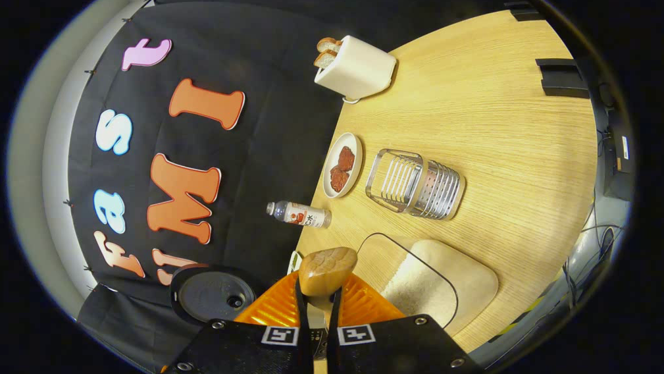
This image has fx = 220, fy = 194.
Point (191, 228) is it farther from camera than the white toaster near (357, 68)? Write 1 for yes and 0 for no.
1
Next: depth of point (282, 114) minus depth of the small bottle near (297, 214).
My estimate is 16 cm.
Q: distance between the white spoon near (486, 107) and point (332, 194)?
I don't see any white spoon in this image.
